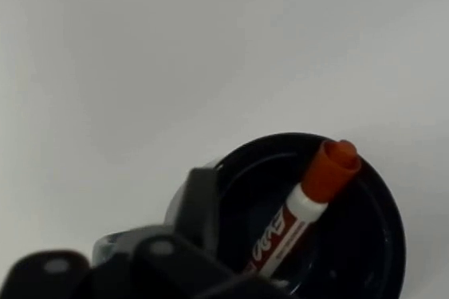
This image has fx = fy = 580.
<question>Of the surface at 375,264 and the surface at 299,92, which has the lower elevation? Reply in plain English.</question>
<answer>Of the surface at 375,264 and the surface at 299,92, the surface at 299,92 is lower.</answer>
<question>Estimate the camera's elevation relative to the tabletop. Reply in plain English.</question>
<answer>The lens's height over the tabletop is 0.329 meters.</answer>
